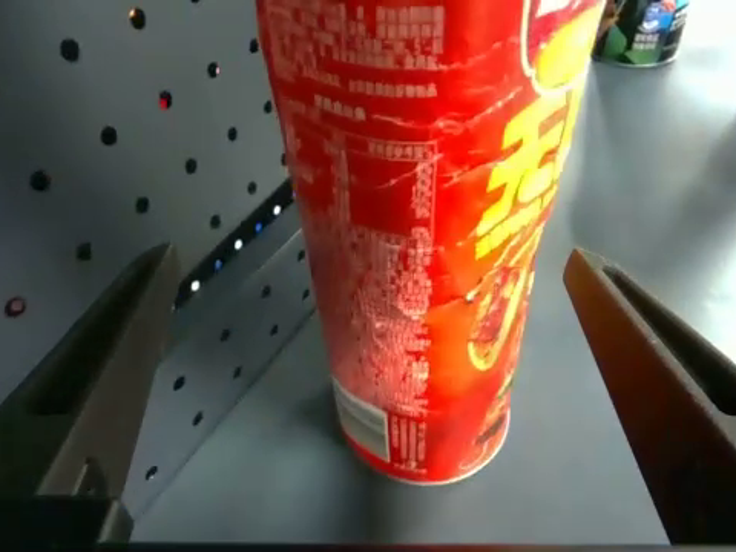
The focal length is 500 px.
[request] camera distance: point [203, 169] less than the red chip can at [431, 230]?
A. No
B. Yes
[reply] A. No
